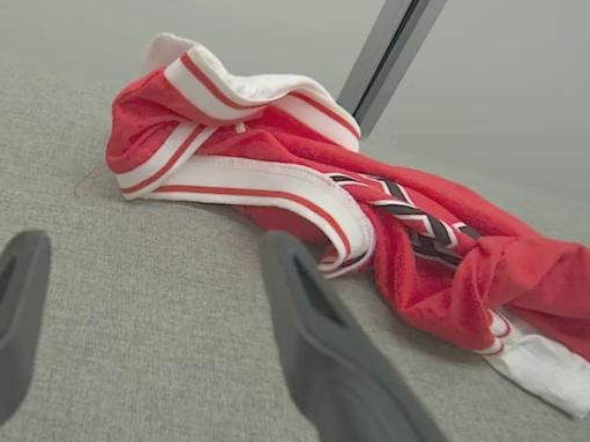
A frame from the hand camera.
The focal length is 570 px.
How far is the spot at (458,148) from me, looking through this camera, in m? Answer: 0.830 m
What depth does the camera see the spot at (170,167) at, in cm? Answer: 26.5 cm
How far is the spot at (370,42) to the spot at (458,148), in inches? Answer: 8.1 in
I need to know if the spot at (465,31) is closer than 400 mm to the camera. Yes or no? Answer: No
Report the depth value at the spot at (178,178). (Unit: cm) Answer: 27.8 cm
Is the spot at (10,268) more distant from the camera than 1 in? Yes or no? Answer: Yes
